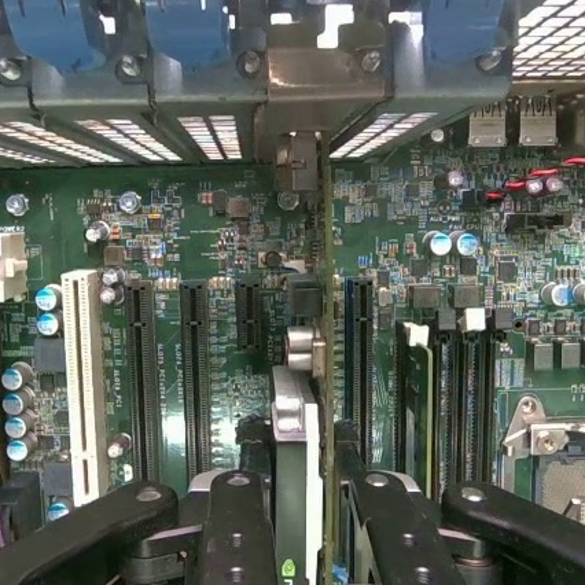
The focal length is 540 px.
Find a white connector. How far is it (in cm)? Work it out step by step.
Pixel: (83, 338)
Endpoints: (67, 388), (104, 386)
Apparent size = sqrt((104 - 67)^2 + (388 - 386)^2) = 37 px
Real size ≈ 1.3 cm
Distance = focal length * real size / apparent size = 540 * 1.3 / 37 = 19.0 cm
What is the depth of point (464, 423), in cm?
20.8
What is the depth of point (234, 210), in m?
0.20
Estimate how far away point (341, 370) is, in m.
0.20
